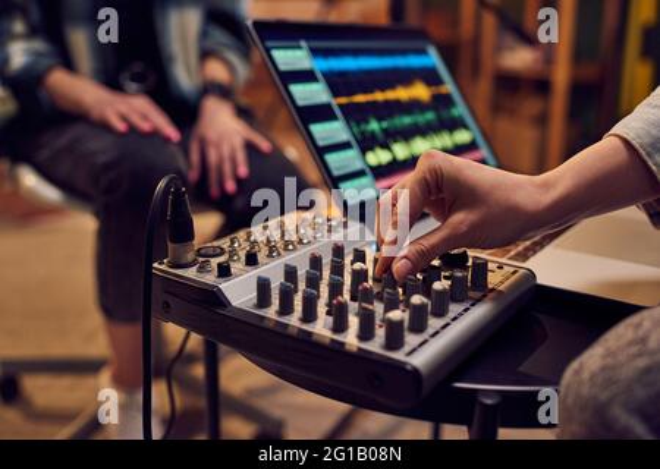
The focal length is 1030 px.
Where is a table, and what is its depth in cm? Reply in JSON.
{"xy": [475, 378], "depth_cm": 64.1}
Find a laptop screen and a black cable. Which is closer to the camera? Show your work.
Laptop screen: pixel (368, 98), depth ~ 89.6 cm
Black cable: pixel (145, 295), depth ~ 72.7 cm
Depths: 72.7 < 89.6
Closer: black cable
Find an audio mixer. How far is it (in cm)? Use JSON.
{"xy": [338, 307], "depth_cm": 64.2}
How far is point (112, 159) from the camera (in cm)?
104.0
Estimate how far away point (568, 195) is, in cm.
69.1
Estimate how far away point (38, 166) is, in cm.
112.8
